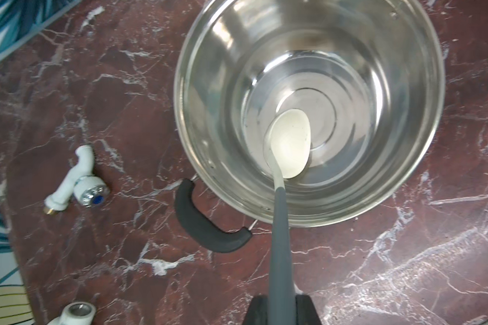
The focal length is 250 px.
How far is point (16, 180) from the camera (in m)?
0.42
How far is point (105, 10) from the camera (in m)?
0.43
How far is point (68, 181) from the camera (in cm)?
37.2
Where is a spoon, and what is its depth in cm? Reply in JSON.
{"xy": [290, 142], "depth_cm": 29.8}
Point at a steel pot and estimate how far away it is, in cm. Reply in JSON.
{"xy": [309, 88], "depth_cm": 35.9}
